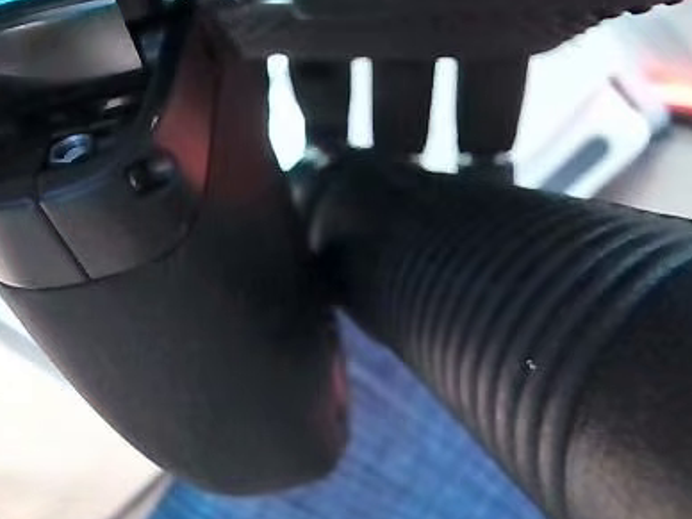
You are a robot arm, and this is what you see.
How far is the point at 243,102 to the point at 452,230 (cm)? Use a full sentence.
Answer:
Measured in 3D, the distance from the point at 243,102 to the point at 452,230 is 3.3 cm.
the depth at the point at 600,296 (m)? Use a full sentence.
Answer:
From where the picture was taken, the point at 600,296 is about 0.056 m away.
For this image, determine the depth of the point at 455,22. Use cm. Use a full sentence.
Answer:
The camera sees the point at 455,22 at a depth of 6.6 cm.
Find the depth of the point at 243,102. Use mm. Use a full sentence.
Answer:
Along the camera's viewing axis, the point at 243,102 is 68 mm out.
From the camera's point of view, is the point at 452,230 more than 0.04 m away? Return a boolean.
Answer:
True
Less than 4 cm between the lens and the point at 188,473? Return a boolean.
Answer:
False
